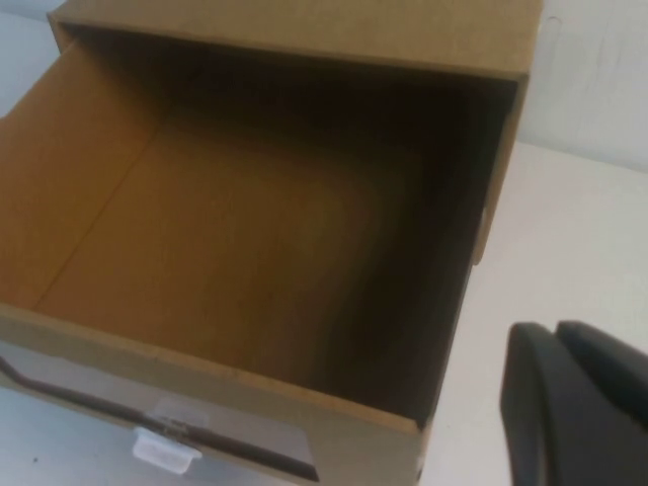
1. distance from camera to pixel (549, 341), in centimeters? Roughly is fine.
10
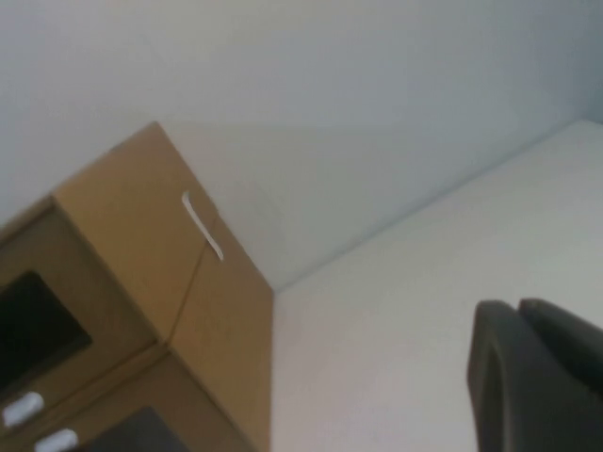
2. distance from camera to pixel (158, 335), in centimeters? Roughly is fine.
43
